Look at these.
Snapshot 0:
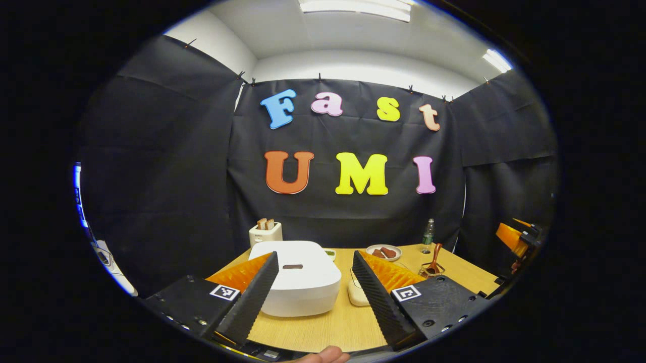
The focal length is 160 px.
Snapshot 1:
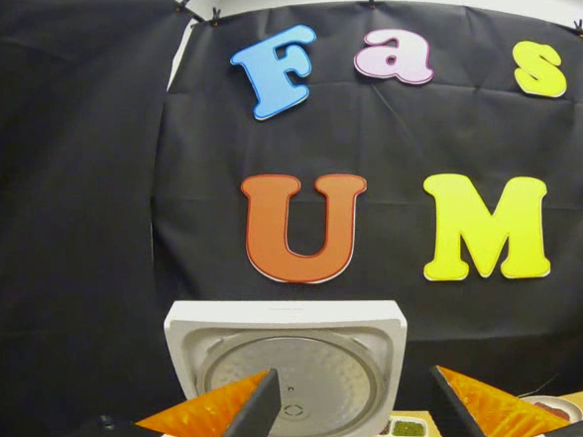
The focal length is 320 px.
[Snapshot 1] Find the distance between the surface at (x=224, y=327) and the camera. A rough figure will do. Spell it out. two hundred forty-six millimetres
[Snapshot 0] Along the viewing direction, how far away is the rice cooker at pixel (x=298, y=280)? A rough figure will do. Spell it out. two hundred eighty-three millimetres
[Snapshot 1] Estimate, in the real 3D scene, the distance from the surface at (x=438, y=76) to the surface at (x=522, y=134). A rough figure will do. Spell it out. two hundred seventy-nine millimetres
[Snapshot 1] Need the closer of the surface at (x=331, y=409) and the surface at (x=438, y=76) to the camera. the surface at (x=331, y=409)
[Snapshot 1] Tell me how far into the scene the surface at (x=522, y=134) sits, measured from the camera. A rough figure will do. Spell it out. six hundred seventeen millimetres
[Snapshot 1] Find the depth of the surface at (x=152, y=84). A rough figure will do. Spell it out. seven hundred eighty-eight millimetres
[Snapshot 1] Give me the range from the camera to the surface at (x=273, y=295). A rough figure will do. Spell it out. seven hundred forty-one millimetres
